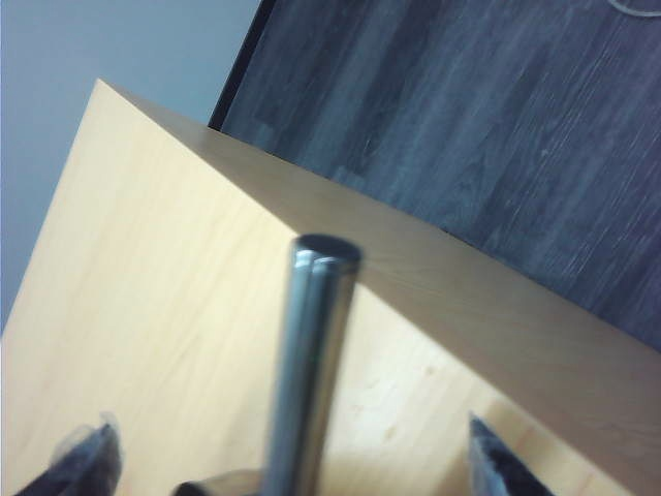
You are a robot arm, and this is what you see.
The depth of point (44, 381) is 457mm.
From the camera's viewpoint, the farther of point (165, 223) and point (169, 66) is point (169, 66).
Point (418, 265) sits 363mm from the camera.
In this photo, of point (480, 302) and point (356, 93), the more distant one is point (356, 93).
Measured from the camera, point (55, 19) is 1352mm away.
